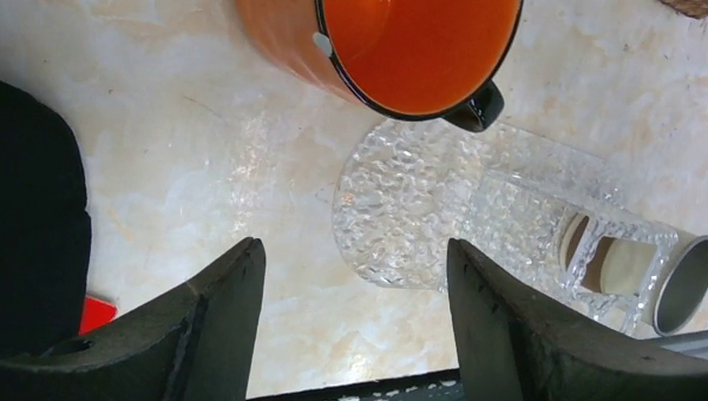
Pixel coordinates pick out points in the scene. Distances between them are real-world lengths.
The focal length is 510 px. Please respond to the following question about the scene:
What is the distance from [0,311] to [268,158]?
0.13 m

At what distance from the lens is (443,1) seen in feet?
0.71

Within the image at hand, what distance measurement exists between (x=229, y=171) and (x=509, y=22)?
0.458 ft

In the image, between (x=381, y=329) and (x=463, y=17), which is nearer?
(x=463, y=17)

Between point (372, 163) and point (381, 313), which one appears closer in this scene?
point (372, 163)

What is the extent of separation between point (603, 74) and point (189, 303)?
366mm

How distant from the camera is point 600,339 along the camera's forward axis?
75 millimetres

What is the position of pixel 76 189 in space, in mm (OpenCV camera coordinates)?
(-112, -5, 204)

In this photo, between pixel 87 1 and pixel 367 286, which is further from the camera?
pixel 367 286

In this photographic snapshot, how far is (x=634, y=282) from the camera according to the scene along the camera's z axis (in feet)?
1.11

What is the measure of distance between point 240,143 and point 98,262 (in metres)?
0.08

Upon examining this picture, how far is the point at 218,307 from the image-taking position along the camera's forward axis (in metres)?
0.10

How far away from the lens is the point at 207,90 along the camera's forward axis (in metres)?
0.22

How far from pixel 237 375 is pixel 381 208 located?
0.631 feet

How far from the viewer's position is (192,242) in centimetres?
24.5

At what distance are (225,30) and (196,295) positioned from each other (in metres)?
0.15

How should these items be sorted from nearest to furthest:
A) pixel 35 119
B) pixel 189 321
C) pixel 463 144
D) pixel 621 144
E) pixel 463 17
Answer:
1. pixel 189 321
2. pixel 35 119
3. pixel 463 17
4. pixel 463 144
5. pixel 621 144

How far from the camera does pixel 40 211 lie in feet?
0.64

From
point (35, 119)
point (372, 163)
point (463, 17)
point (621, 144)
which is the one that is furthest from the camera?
point (621, 144)

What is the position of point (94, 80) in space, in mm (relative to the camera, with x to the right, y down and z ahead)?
(-103, -47, 198)

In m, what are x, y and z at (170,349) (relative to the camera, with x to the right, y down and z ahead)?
(-0.026, 0.021, 0.073)

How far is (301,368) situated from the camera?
31.1cm

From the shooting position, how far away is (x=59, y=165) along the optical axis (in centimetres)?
19.5
